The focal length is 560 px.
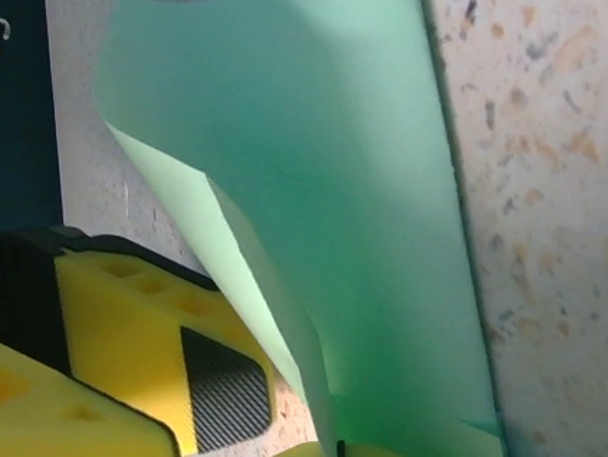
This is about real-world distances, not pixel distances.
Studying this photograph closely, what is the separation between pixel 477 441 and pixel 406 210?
3.5cm

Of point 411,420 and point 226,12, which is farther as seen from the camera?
point 226,12

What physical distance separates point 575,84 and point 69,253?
0.387 ft

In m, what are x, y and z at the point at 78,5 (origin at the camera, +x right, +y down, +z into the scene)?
(-0.146, -0.145, 0.381)

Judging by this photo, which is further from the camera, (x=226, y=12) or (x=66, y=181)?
(x=66, y=181)

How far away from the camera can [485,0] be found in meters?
0.073

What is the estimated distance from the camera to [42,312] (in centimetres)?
13.8

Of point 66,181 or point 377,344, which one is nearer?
point 377,344

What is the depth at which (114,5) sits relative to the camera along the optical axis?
0.278 m

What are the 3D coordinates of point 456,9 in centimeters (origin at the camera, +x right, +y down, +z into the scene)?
(2.1, -3.0, 7.8)

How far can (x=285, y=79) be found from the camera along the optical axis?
0.348ft

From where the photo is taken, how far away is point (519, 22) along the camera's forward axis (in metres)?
0.068

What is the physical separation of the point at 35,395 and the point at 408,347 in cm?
5.7

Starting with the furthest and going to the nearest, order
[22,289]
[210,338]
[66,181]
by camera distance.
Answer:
[66,181] > [22,289] > [210,338]

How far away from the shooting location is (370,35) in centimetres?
8.8

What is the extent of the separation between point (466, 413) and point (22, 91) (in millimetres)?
629

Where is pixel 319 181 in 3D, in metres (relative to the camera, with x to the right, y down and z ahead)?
(0.003, -0.008, 0.099)

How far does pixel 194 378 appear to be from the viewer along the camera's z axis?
4.63 inches

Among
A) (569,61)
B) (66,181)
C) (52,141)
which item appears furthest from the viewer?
(52,141)

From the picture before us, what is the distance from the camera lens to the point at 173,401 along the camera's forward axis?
121 mm

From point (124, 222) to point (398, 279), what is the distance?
24.6 cm

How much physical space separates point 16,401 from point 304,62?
7.2 cm

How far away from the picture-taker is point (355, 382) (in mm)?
95
